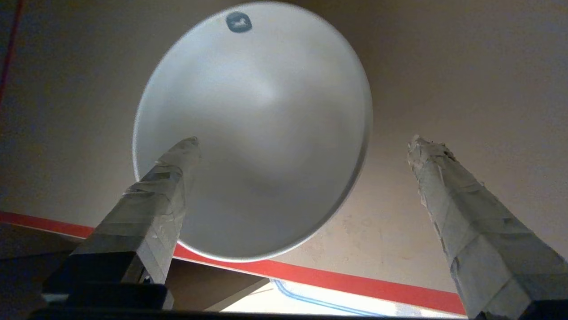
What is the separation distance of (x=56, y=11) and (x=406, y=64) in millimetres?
339

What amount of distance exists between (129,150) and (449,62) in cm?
23.1

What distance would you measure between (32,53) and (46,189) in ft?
0.49

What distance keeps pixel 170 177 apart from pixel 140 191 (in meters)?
0.01

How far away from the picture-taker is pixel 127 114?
234mm

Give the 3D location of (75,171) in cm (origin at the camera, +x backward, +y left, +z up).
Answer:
(-24.5, 17.9, -1.0)

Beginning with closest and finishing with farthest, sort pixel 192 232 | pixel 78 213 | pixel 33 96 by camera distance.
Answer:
pixel 192 232 → pixel 78 213 → pixel 33 96

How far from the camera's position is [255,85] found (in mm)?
169

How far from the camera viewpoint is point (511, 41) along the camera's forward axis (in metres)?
0.15

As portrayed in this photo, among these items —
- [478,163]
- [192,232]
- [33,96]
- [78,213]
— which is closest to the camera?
[192,232]

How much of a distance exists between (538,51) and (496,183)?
74mm

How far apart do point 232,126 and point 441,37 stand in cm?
13.4

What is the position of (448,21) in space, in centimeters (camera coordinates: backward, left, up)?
(-16.9, -9.7, 8.2)

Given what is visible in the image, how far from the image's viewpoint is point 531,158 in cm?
14.3

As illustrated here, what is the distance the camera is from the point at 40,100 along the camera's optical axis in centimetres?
27.7

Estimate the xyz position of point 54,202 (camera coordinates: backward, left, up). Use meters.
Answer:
(-0.248, 0.200, -0.037)

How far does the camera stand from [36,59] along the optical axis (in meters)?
0.29

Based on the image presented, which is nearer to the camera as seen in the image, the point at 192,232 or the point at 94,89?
the point at 192,232

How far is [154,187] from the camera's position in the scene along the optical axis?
0.09m

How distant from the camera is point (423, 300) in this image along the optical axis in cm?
14.2

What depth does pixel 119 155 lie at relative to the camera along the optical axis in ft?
0.76

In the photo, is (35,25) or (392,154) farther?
(35,25)

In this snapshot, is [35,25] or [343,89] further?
[35,25]
